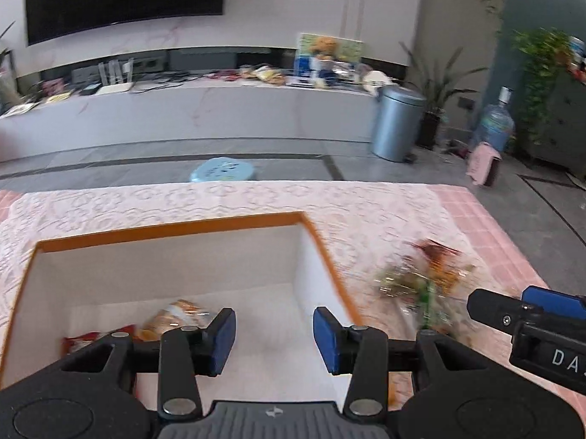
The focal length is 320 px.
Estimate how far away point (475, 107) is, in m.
1.953
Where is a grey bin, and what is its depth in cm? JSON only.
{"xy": [398, 122], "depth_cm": 150.4}
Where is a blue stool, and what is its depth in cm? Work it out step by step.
Pixel: (224, 169)
Endpoints: (192, 170), (254, 168)
Size in pixels = √((254 - 192)² + (170 - 168)²) = 62 px
True size ≈ 22.5 cm
Depth = focal length · true size / size in pixels = 320 · 22.5 / 62 = 116.1 cm
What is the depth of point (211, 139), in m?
1.656
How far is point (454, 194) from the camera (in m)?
0.631
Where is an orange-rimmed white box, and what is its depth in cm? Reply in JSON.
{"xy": [171, 230], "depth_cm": 30.1}
